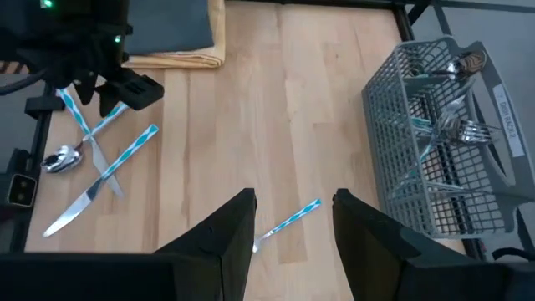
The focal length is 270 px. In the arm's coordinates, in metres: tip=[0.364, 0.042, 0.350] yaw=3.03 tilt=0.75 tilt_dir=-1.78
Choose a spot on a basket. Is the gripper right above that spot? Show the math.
Basket: at (471, 214)
Where the gripper would land: (254, 246)
Gap right in the picture ~ 0.310 m
Gap up in the picture ~ 0.040 m
Picture right, in the arm's axes = (cos(yaw), sin(yaw)) = (cos(3.03), sin(3.03)) = (-0.994, 0.111)
Picture up, in the arm's axes = (-sin(yaw), cos(yaw)) = (-0.111, -0.994)
Move = gap right * picture right + gap up * picture up = 0.310 * (-0.994, 0.111) + 0.040 * (-0.111, -0.994) = (-0.313, -0.005) m
New position = tip + move = (0.364, 0.042) + (-0.313, -0.005) = (0.051, 0.037) m
Distance to move = sqrt((-0.313)**2 + (-0.005)**2) = 0.313 m
Lined up (within 0.02 m)? 0.313 >= 0.02, so no
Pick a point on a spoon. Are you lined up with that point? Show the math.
Spoon: at (316, 201)
Where the gripper would land: (254, 246)
Gap right in the picture ~ 0.106 m
Gap up in the picture ~ 0.074 m
Picture right, in the arm's axes = (cos(yaw), sin(yaw)) = (cos(3.03), sin(3.03)) = (-0.994, 0.111)
Picture up, in the arm's axes = (-sin(yaw), cos(yaw)) = (-0.111, -0.994)
Move = gap right * picture right + gap up * picture up = 0.106 * (-0.994, 0.111) + 0.074 * (-0.111, -0.994) = (-0.114, -0.062) m
New position = tip + move = (0.364, 0.042) + (-0.114, -0.062) = (0.250, -0.020) m
Distance to move = sqrt((-0.114)**2 + (-0.062)**2) = 0.130 m
Lined up (within 0.02 m)? 0.130 >= 0.02, so no
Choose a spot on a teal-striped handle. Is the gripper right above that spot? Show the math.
Teal-striped handle: at (151, 130)
Where the gripper would land: (254, 246)
Gap right in the picture ~ -0.187 m
Gap up in the picture ~ 0.189 m
Picture right, in the arm's axes = (cos(yaw), sin(yaw)) = (cos(3.03), sin(3.03)) = (-0.994, 0.111)
Picture up, in the arm's axes = (-sin(yaw), cos(yaw)) = (-0.111, -0.994)
Move = gap right * picture right + gap up * picture up = -0.187 * (-0.994, 0.111) + 0.189 * (-0.111, -0.994) = (0.165, -0.209) m
New position = tip + move = (0.364, 0.042) + (0.165, -0.209) = (0.529, -0.167) m
Distance to move = sqrt(0.165**2 + (-0.209)**2) = 0.266 m
Lined up (within 0.02 m)? 0.266 >= 0.02, so no
